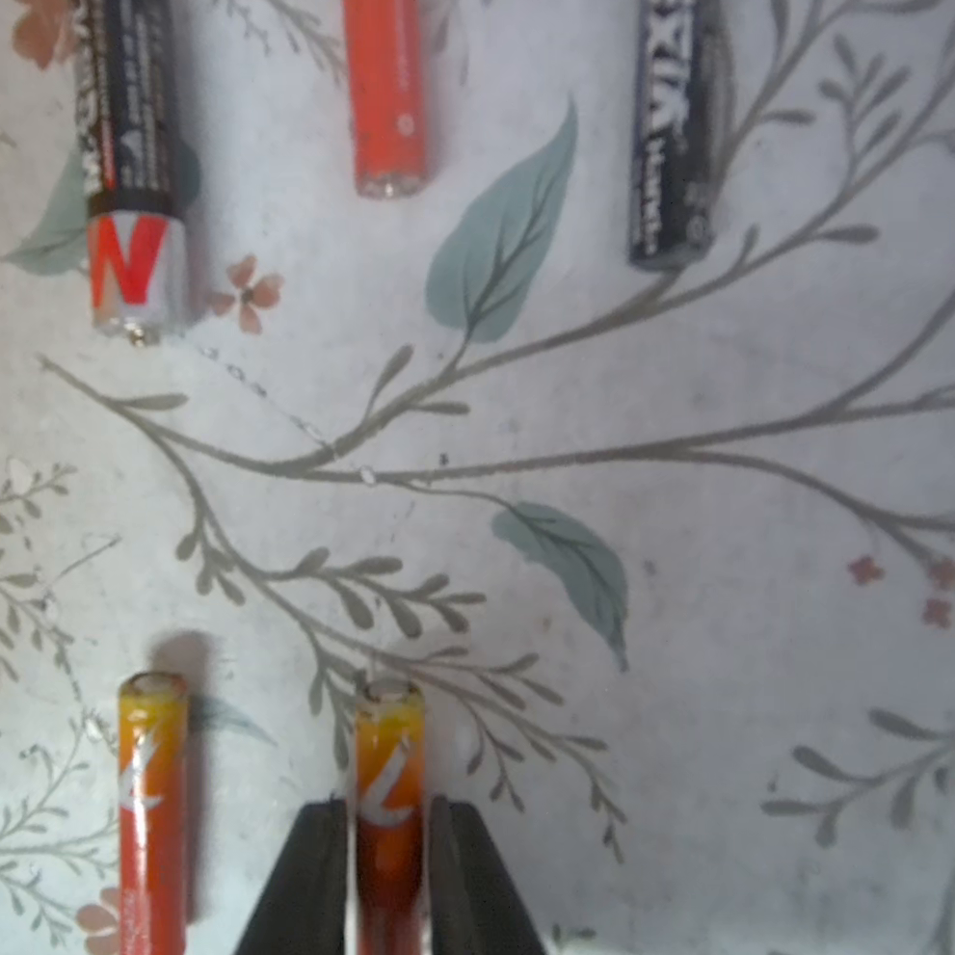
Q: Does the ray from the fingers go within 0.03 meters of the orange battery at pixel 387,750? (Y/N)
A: Y.
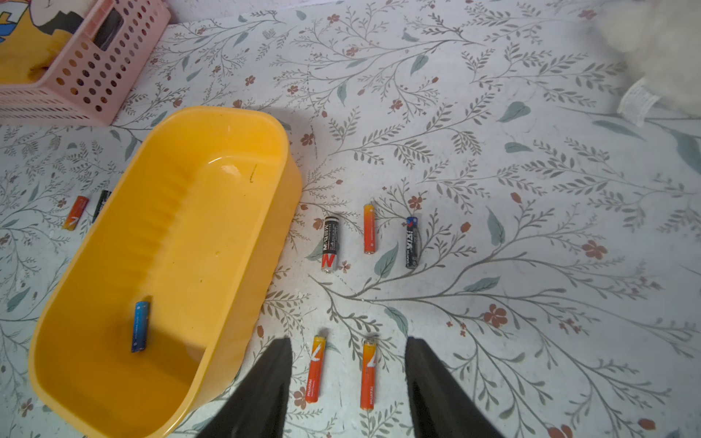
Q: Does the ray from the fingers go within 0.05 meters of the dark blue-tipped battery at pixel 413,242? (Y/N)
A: N.
